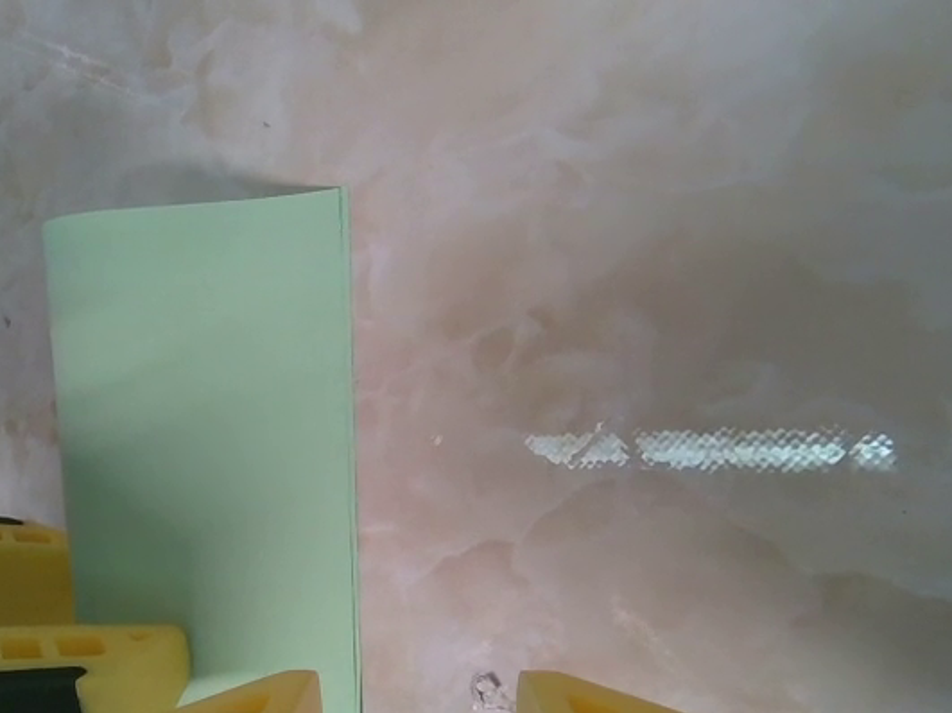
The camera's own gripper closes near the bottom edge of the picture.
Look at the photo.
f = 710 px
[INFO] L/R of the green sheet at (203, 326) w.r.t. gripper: left
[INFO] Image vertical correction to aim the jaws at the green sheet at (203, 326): up
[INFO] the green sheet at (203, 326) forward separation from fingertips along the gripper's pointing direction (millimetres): 108
